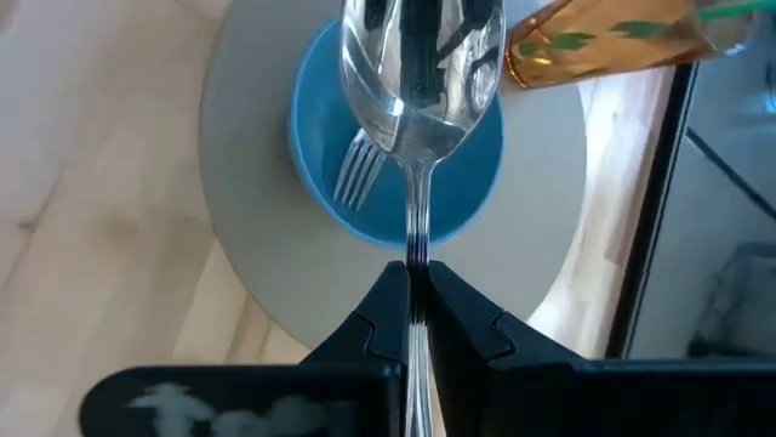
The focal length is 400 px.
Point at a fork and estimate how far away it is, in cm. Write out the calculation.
Pixel: (365, 157)
Endpoints: (342, 162), (375, 178)
Size in the image = sqrt((375 - 342)^2 + (178 - 162)^2) = 37 px
Real size ≈ 2.7 cm
Distance = focal length * real size / size in the image = 400 * 2.7 / 37 = 29.2 cm
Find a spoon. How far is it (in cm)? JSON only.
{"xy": [421, 46], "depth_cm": 8.9}
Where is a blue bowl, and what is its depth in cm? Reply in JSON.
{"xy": [321, 123], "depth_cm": 27.3}
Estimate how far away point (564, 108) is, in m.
0.41
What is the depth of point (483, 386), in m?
0.06
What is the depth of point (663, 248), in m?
0.50
